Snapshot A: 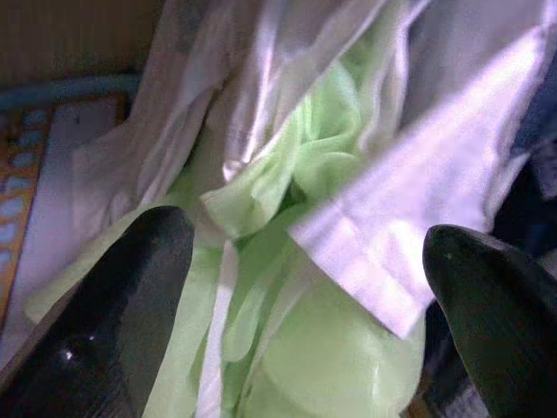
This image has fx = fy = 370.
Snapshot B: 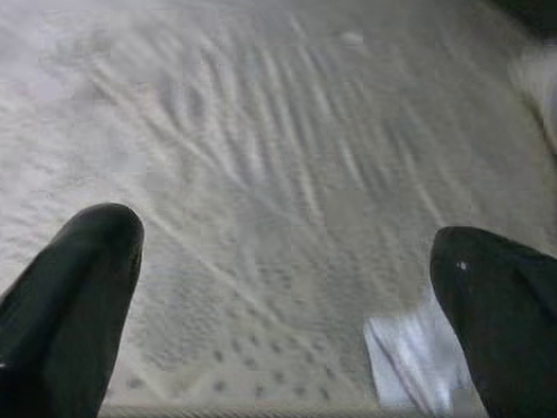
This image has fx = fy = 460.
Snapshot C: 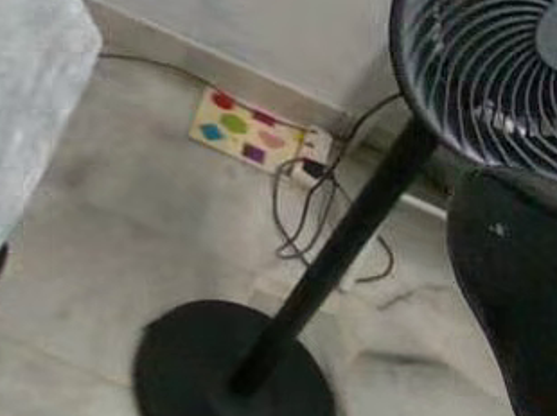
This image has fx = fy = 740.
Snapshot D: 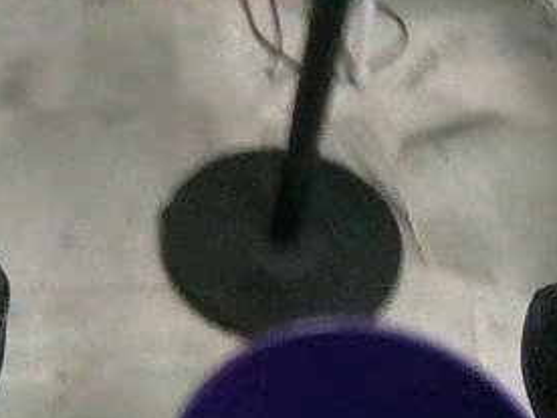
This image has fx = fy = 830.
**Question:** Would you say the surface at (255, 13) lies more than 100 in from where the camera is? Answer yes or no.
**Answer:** No.

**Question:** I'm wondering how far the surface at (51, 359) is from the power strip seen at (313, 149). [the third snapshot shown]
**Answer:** 28.5 in.

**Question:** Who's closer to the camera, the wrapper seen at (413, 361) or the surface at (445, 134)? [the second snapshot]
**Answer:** The wrapper seen at (413, 361).

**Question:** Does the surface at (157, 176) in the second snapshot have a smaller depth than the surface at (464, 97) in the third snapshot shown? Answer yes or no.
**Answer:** Yes.

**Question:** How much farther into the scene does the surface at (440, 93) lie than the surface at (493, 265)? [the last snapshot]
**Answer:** 6.9 in.

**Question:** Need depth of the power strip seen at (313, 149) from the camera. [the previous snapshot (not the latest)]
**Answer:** 58.1 in.

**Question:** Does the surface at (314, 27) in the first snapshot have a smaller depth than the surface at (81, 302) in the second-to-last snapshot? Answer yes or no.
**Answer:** Yes.

